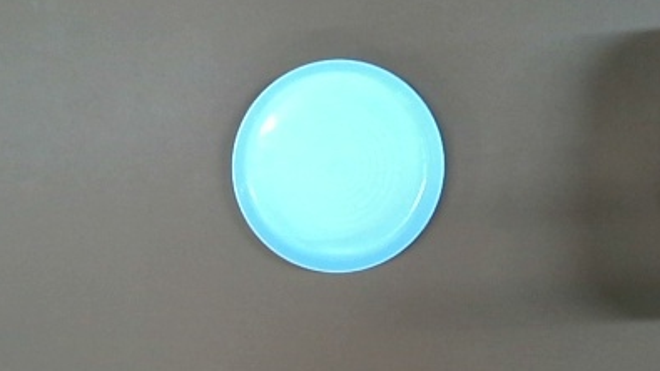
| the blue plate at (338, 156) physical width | 7.3 in |
